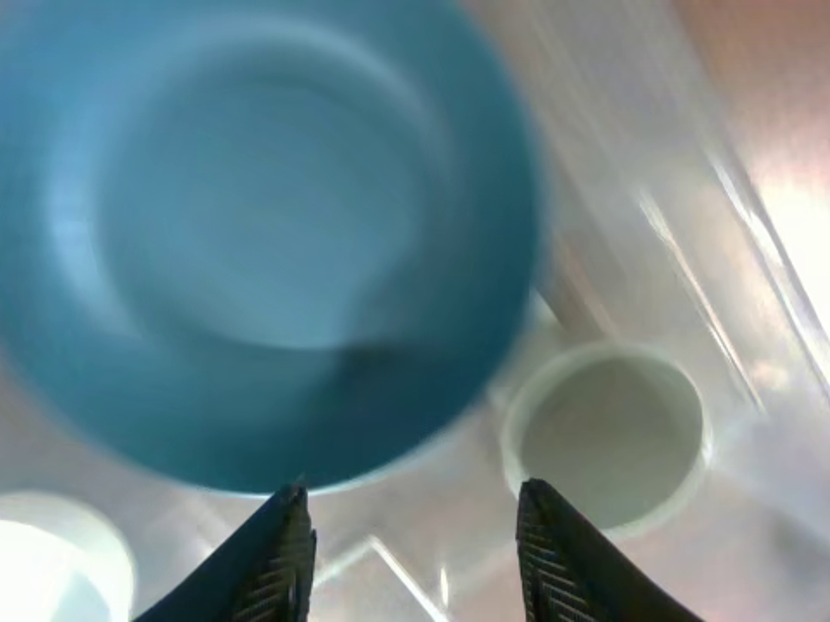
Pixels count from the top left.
[request] lateral/vertical alignment correction for the blue bowl at 242,184
Answer in a sentence.
[reply] Shift it 7.5 centimeters left and 1.7 centimeters up.
[request] How far forward until the jaws are level with the blue bowl at 242,184? Tell me briefly.
[reply] 16.7 centimeters more.
